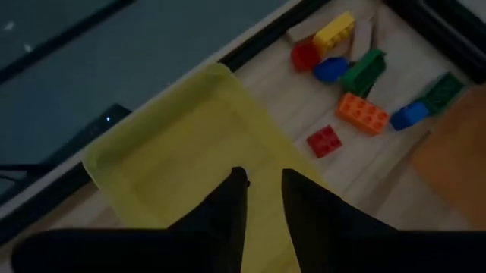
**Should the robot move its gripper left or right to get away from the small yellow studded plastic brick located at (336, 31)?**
left

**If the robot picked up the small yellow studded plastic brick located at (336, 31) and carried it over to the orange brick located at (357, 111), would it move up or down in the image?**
down

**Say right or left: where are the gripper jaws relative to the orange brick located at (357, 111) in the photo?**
left

